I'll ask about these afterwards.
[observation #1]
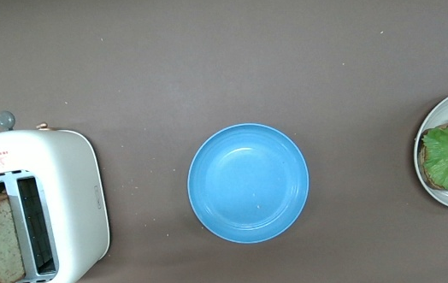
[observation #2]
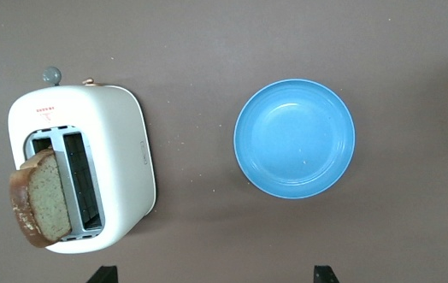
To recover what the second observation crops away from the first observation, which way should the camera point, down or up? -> up
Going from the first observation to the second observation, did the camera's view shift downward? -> yes
